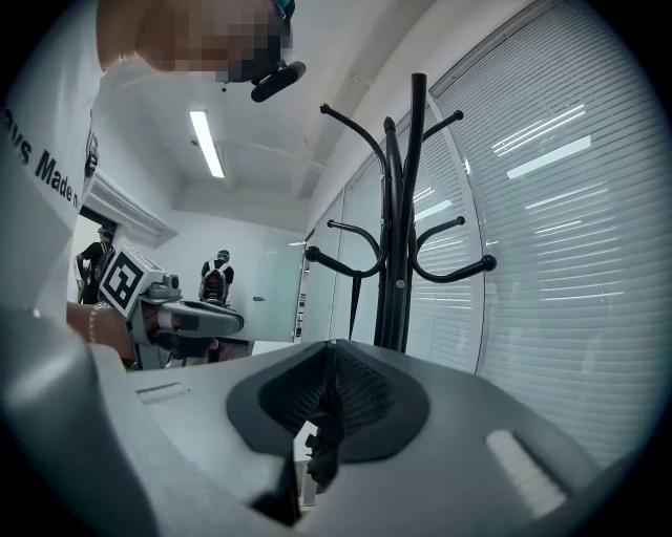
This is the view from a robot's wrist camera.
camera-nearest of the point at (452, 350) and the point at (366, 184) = the point at (452, 350)
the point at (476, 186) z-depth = 0.46 meters
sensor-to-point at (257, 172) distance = 2.88 meters
